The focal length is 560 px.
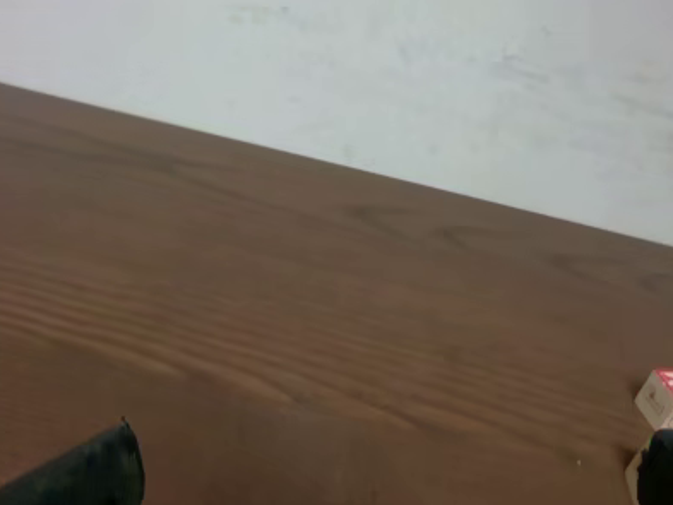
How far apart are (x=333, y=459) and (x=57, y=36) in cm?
53.1

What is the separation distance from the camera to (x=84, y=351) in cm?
32.5

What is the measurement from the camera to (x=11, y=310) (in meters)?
0.34

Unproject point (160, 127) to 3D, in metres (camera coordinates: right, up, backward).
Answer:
(-0.184, 0.131, -0.608)

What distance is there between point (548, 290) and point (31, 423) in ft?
1.25

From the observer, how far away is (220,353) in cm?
34.0

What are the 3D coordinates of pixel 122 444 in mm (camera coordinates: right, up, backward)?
(-34, -31, -93)

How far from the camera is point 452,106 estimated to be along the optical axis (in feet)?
1.83

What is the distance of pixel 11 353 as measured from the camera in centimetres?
31.6

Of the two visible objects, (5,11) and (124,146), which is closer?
(124,146)

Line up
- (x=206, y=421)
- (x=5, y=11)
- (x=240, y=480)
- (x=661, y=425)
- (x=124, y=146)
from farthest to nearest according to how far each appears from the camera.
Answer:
(x=5, y=11)
(x=124, y=146)
(x=661, y=425)
(x=206, y=421)
(x=240, y=480)

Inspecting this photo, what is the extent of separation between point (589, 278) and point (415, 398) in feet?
0.84

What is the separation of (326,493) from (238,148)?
0.41m

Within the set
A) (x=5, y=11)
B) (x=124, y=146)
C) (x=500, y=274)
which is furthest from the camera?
(x=5, y=11)

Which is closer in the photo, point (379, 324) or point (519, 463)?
point (519, 463)

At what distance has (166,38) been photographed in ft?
1.90

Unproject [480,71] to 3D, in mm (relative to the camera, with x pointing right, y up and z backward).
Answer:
(142, 178, -537)

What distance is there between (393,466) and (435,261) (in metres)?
0.22

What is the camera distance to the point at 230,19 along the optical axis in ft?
1.83

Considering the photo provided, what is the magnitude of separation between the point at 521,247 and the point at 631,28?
227 mm

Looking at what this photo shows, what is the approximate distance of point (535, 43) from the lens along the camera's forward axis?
20.28 inches

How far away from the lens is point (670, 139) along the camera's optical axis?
535 mm
